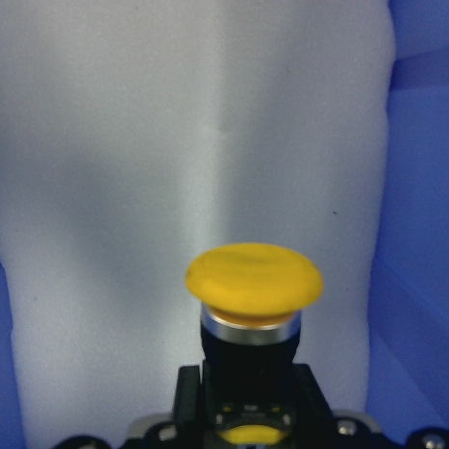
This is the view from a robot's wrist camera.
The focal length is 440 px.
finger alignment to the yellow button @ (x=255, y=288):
1 mm to the right and 45 mm up
